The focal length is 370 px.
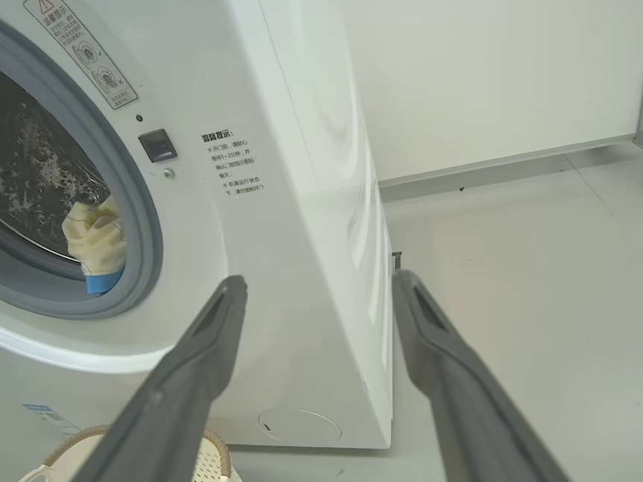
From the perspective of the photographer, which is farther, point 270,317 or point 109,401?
point 109,401

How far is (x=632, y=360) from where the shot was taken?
0.52 meters

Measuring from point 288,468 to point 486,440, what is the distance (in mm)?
560

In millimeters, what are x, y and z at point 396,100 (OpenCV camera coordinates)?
(163, -308, 798)

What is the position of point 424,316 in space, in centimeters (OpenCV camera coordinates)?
(2.6, 1.9, 9.2)

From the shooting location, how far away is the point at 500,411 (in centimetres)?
6.6

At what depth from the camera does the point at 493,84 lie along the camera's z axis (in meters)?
0.77

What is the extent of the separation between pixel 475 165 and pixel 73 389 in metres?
0.90

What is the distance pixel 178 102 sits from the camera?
8.97 inches

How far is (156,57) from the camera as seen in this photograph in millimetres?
213

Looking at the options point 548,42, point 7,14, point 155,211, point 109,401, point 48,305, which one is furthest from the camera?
point 548,42

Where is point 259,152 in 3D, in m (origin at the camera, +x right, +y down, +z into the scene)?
(-0.041, -0.058, 0.242)

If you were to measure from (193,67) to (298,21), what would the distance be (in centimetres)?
13.3

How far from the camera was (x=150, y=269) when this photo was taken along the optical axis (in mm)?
356

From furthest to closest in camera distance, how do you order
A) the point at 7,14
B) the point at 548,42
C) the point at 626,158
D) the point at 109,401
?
the point at 626,158
the point at 548,42
the point at 109,401
the point at 7,14

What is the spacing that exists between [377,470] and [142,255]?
41.4 centimetres

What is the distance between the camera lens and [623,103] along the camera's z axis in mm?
774

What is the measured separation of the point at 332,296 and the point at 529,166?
0.90 metres

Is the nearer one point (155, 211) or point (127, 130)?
point (127, 130)

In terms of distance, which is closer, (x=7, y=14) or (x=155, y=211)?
(x=7, y=14)

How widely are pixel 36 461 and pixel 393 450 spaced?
2.155 feet

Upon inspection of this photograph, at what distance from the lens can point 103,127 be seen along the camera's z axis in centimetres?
26.8

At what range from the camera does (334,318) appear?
333 mm
